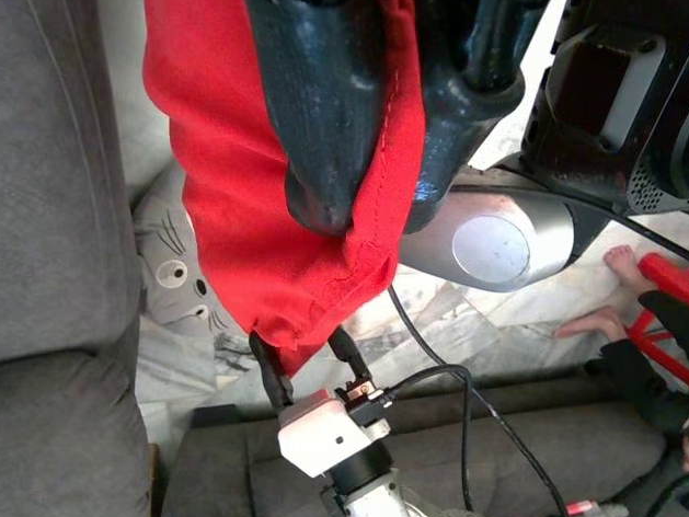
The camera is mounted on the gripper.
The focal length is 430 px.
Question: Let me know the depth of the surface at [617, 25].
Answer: 8.9 inches

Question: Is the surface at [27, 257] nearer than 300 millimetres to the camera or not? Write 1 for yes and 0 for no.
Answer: 0

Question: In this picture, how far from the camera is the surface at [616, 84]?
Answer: 9.0 inches

